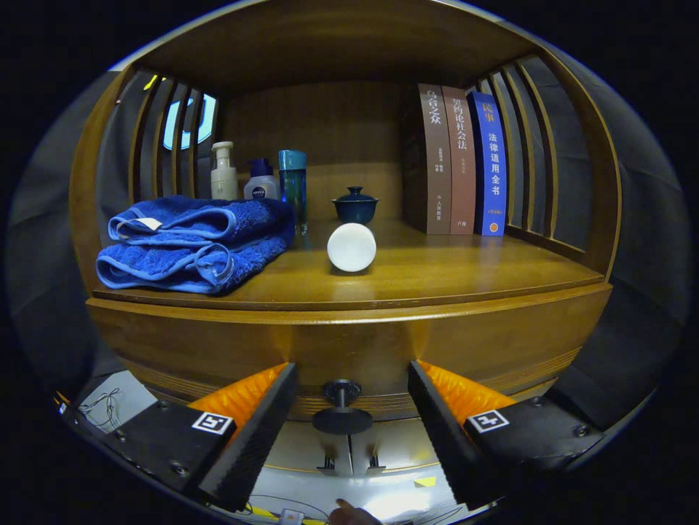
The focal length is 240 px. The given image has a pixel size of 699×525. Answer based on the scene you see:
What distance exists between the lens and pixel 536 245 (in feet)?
0.821

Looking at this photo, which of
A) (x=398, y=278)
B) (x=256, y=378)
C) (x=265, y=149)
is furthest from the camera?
(x=265, y=149)

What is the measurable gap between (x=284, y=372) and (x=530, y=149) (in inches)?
15.79

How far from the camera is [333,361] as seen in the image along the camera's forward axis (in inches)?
5.12

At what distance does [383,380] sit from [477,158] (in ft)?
1.099

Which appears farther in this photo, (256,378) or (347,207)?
(347,207)

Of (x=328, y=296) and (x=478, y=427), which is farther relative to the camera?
(x=328, y=296)

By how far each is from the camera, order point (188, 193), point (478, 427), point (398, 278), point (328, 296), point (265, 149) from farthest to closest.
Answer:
point (265, 149) > point (188, 193) > point (398, 278) > point (328, 296) > point (478, 427)

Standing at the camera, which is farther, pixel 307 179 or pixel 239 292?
pixel 307 179

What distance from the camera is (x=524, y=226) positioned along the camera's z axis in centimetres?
27.5

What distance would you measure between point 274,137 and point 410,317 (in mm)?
462

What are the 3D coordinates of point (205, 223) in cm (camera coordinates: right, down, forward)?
(-11.5, -3.7, 16.4)

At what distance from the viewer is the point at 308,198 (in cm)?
44.7

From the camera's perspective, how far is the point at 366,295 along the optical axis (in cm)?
14.3

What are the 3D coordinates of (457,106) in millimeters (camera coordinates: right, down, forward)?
(152, -258, 242)

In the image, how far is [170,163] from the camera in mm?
258

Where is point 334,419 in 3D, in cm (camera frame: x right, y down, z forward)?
(-0.8, 9.5, 10.0)

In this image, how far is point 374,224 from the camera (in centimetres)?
38.9

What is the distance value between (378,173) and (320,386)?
422 millimetres

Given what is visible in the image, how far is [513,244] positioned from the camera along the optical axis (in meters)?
0.255

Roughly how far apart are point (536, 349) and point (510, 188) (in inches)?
10.81

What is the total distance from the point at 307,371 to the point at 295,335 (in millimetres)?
32

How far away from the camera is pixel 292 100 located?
0.370 meters
